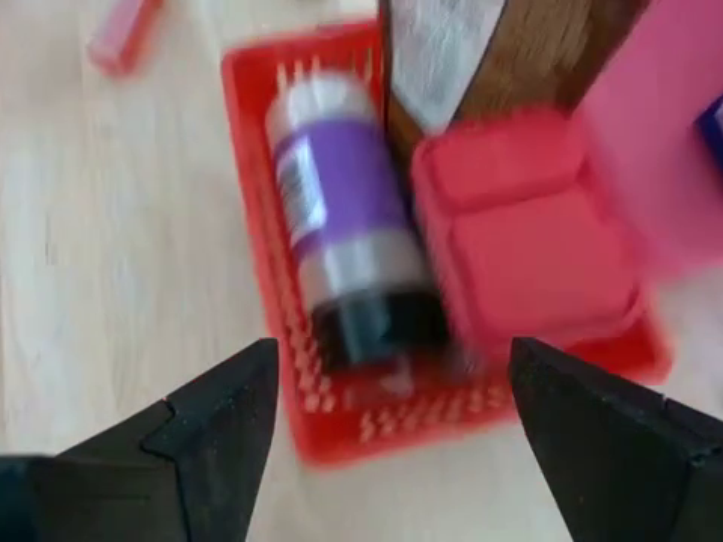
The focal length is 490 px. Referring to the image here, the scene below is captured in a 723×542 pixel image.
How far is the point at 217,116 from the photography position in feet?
0.789

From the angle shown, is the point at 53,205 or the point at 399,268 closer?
the point at 399,268

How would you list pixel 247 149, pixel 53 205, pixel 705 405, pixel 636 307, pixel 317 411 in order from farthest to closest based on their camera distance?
pixel 53 205, pixel 705 405, pixel 247 149, pixel 317 411, pixel 636 307

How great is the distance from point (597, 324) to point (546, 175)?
4.1 centimetres

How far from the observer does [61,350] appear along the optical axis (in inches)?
8.07

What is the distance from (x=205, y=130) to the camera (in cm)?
23.8

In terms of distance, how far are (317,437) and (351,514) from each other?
6.3cm

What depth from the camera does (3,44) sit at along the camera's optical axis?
25.8 centimetres

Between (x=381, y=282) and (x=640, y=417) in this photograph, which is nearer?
(x=640, y=417)

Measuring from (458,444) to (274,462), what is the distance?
0.072 meters

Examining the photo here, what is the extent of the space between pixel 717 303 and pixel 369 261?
15.3 cm

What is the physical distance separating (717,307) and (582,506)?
170 mm

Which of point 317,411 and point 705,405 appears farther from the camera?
point 705,405

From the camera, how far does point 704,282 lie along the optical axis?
21.0 cm

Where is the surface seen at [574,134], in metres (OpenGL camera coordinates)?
(0.058, 0.037, -0.135)

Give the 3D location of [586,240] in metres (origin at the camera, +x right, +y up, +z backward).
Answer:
(0.057, 0.008, -0.125)

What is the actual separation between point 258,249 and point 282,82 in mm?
76

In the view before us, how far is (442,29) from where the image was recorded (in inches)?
6.00

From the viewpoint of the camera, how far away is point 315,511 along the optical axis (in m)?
0.184

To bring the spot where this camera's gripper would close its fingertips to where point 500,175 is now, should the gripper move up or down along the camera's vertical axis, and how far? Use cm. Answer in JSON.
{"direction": "up", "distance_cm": 4.5}

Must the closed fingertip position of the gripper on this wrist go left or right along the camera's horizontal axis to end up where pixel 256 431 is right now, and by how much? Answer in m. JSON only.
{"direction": "left", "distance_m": 0.026}

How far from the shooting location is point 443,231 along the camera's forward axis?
0.425 feet

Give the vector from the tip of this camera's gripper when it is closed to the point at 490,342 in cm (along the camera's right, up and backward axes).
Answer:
(2.5, 0.2, -1.1)

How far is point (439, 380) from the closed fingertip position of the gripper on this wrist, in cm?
6.2

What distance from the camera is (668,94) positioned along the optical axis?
9.35 inches

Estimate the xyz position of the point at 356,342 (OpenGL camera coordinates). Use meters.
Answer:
(-0.002, -0.023, -0.158)

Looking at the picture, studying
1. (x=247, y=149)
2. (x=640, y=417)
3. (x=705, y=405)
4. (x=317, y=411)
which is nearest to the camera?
(x=640, y=417)
